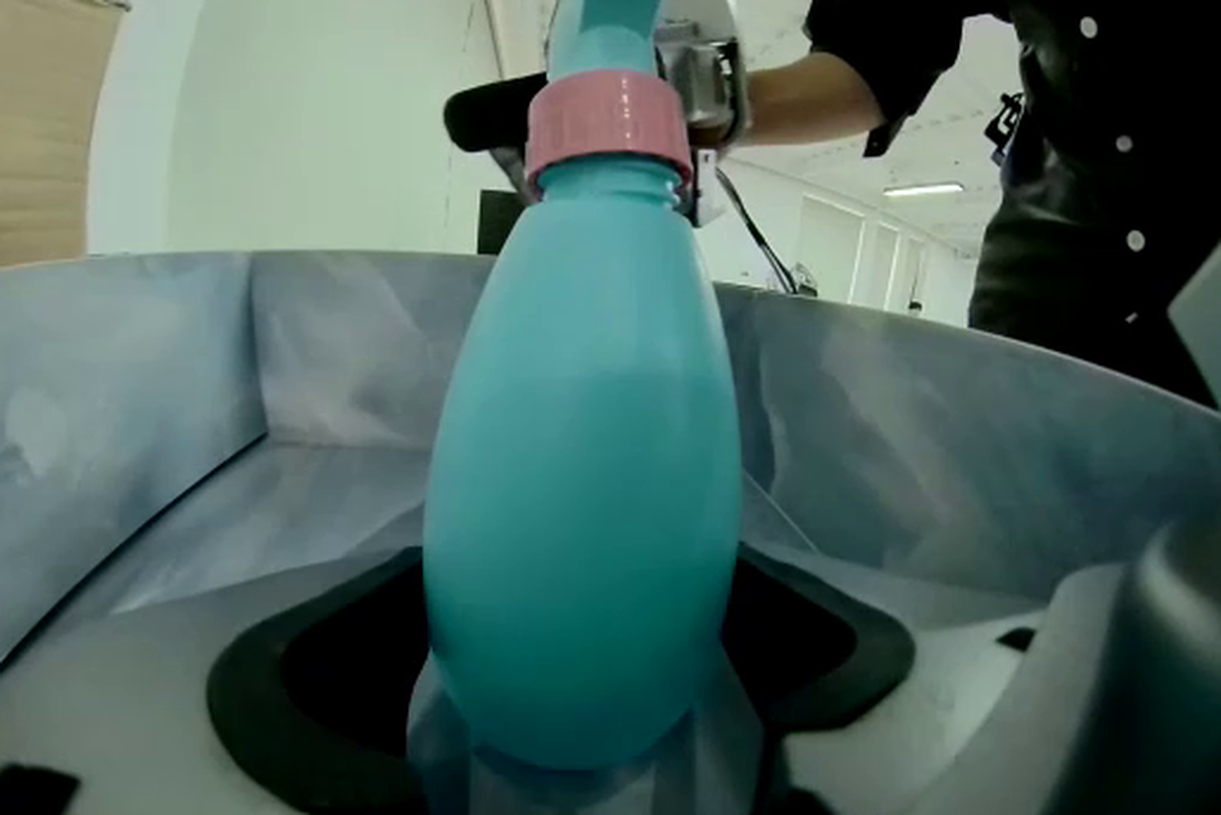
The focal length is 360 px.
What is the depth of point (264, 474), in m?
0.18
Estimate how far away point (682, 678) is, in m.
0.06
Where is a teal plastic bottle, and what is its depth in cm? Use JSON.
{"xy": [587, 474], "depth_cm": 5.7}
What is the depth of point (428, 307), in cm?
21.1
